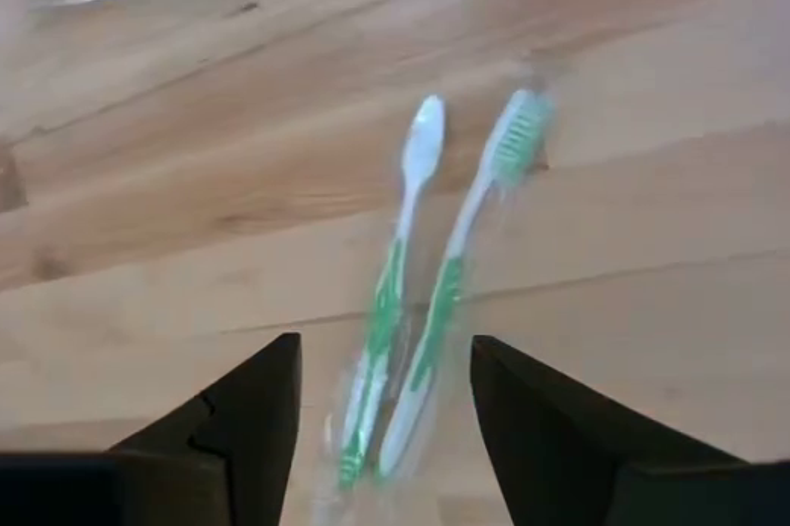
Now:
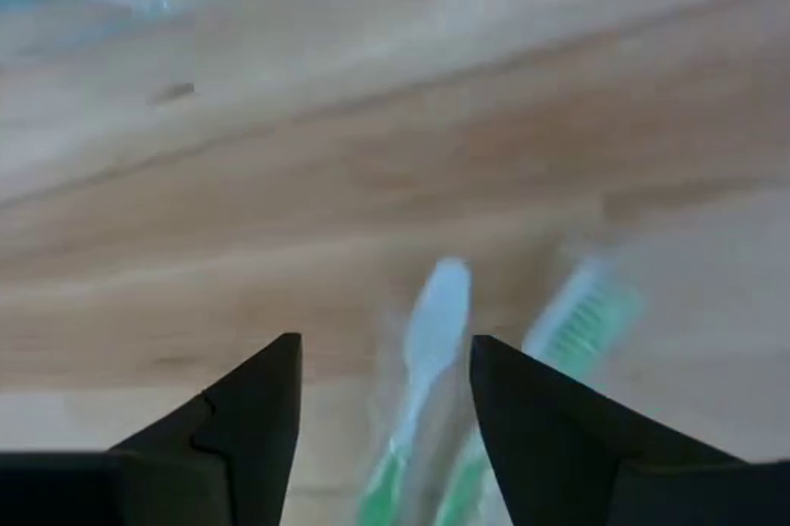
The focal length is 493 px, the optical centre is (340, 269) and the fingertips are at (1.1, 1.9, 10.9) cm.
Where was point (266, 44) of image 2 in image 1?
out of view
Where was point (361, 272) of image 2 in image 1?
[370, 122]
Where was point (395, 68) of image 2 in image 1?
out of view
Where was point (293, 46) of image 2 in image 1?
out of view
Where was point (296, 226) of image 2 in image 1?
[324, 97]
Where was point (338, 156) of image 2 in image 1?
[358, 42]
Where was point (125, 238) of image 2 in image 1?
[197, 124]
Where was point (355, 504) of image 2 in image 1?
[365, 324]
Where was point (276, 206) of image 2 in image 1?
[311, 84]
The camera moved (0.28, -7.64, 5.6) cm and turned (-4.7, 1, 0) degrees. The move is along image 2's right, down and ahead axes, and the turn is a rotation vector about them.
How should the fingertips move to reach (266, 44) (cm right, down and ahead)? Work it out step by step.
Same point in image 1: out of view, so can't triangulate
Depth by eye ≈ 12.9 cm
Right of the camera = (x − centre x) × depth / focal length = (266 − 340) × 12.9 / 493 = -1.9 cm
Down from the camera = (y − centre y) × depth / focal length = (44 − 269) × 12.9 / 493 = -5.9 cm
Offset = (right, down, depth) − fingertips = (-1.9, -5.9, 12.9) − (1.1, 1.9, 10.9) = (-3.0, -7.8, 2.0) cm
Between the fingers? no
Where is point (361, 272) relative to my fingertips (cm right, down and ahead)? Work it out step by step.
Same point in image 1: (370, 122)
Lens distortion: small
Corrected for the turn = (370, 122) rotated by (4.7, -1, 0) degrees = (362, 77)
Shift in y = 77 − 272 = -195 px
Pixels from centre = 77 − 269 = -192 px
Depth = (focal length × move down − pixels from centre × move ahead) / shift = (493 × (-7.64) − (-192) × 5.6) / (-195) = (-3766.52 − (-1075.2)) / (-195) = -2691.32 / (-195) = 13.8 cm
Right of the camera = (x − centre x) × depth / focal length = (361 − 340) × 13.8 / 493 = 0.6 cm
Down from the camera = (y − centre y) × depth / focal length = (272 − 269) × 13.8 / 493 = 0.1 cm
Offset = (right, down, depth) − fingertips = (0.6, 0.1, 13.8) − (1.1, 1.9, 10.9) = (-0.5, -1.8, 2.9) cm
Between the fingers? no
